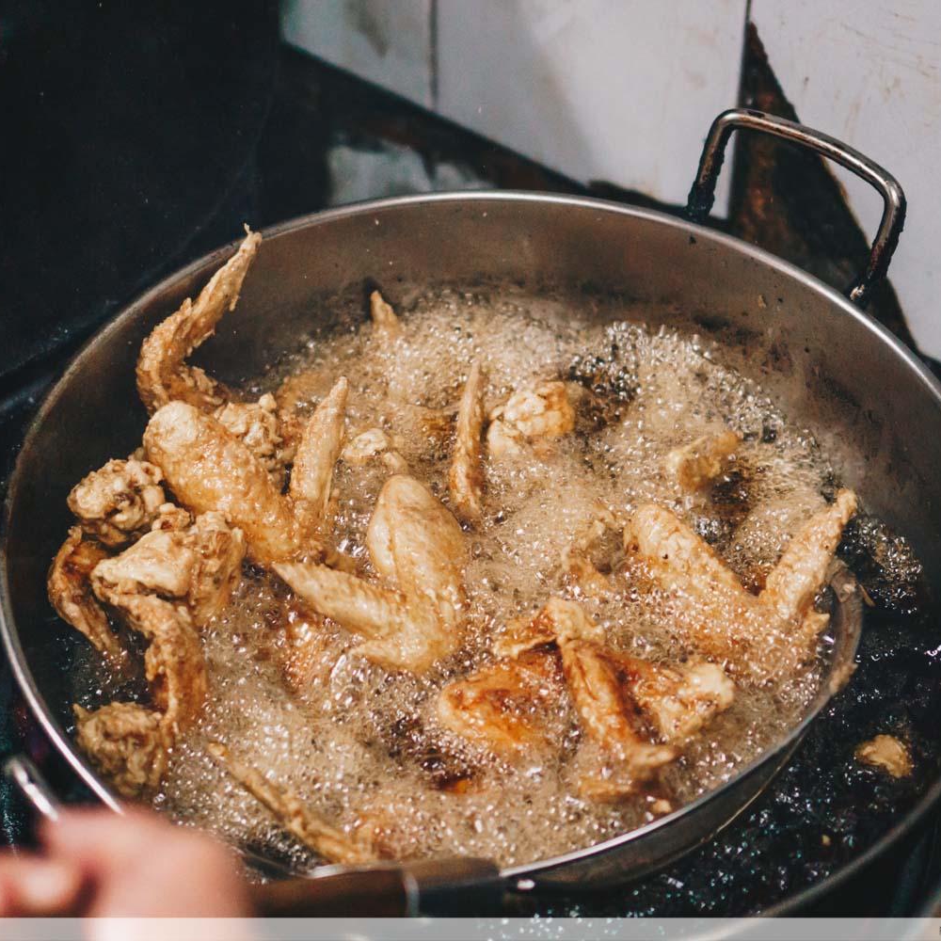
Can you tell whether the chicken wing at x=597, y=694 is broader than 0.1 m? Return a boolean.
False

